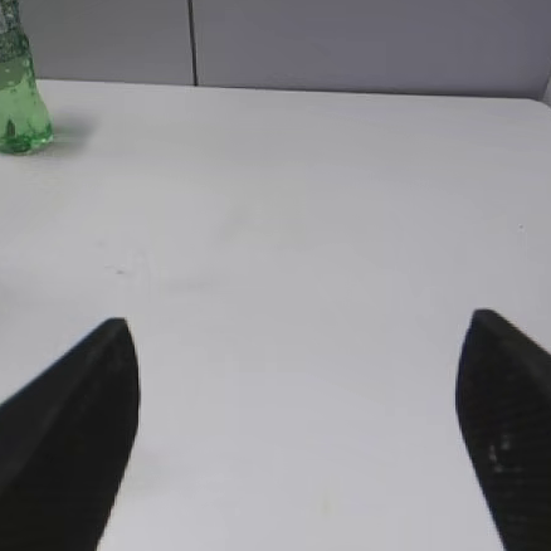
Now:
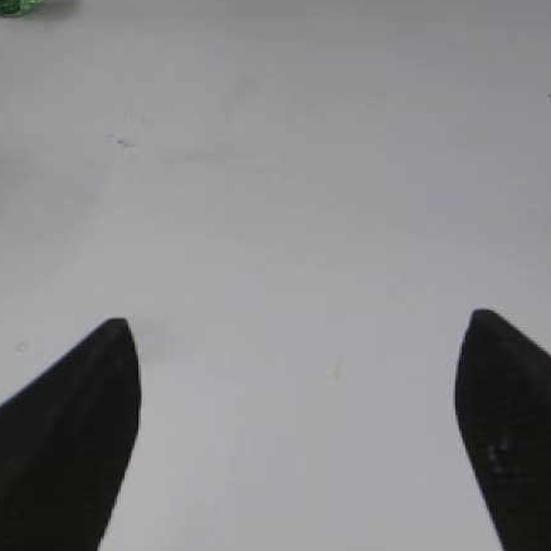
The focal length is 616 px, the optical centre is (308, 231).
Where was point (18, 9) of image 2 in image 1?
[28, 148]
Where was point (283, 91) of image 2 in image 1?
[274, 222]
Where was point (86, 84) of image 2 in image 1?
[88, 217]
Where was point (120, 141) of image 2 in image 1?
[118, 271]
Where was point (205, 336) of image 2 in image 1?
[195, 468]
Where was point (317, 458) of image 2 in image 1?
out of view
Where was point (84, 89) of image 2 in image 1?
[87, 222]
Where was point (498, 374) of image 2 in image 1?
on the gripper
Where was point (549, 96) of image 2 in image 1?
[521, 226]
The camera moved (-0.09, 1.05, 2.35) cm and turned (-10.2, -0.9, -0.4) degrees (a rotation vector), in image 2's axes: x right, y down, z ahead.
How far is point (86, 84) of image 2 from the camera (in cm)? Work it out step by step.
Match in image 1: (88, 217)
Lens distortion: small
With the camera's turn undone = (88, 217) rotated by (10.2, 0.9, 0.4) degrees = (95, 104)
Shift in y = 104 - 84 = 20 px
Pixels from centre = 104 - 231 = -127 px
Depth = (focal length · move down - pixels from centre · move ahead) / shift = (616 · 1.05 - (-127) · 2.35) / 20 = (646.8 - (-298.45)) / 20 = 945.25 / 20 = 47.3 cm
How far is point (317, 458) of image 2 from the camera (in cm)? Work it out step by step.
Match in image 1: out of view, so can't triangulate
Depth by eye ≈ 31.0 cm
